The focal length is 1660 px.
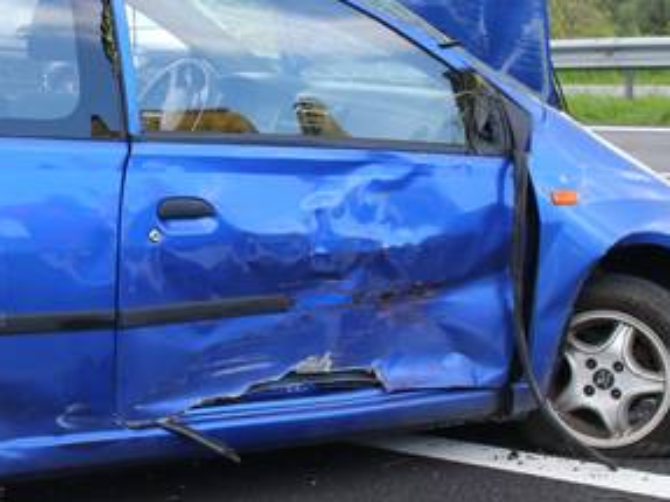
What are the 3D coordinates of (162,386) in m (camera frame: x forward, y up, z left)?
(4.23, -0.35, 0.44)

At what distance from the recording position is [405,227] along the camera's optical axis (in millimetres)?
4537

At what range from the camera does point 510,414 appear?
15.8 feet

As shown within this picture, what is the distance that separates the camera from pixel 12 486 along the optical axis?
15.5ft

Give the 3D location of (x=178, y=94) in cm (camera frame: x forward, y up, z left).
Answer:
(431, 41, 41)

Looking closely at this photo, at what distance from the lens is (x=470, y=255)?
466 cm

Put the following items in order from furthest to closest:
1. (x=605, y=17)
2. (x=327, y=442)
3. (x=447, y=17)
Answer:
(x=605, y=17)
(x=447, y=17)
(x=327, y=442)

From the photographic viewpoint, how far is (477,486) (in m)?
4.68

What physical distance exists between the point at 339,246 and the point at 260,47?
587mm

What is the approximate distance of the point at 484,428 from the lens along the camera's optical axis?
529cm

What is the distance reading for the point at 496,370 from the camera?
4.78 meters

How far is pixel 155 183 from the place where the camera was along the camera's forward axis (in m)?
4.15

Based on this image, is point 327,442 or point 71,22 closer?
point 71,22

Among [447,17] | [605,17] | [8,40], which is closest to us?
[8,40]

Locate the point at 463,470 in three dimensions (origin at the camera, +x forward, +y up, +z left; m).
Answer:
(4.84, -0.63, -0.37)

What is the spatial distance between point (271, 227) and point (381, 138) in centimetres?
48

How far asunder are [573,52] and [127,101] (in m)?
17.7

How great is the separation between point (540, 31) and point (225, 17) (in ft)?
5.65

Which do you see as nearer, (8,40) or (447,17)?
(8,40)

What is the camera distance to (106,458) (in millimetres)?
4191

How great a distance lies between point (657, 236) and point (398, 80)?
0.91m

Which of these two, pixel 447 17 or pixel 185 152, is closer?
pixel 185 152

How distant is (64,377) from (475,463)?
1.40 metres
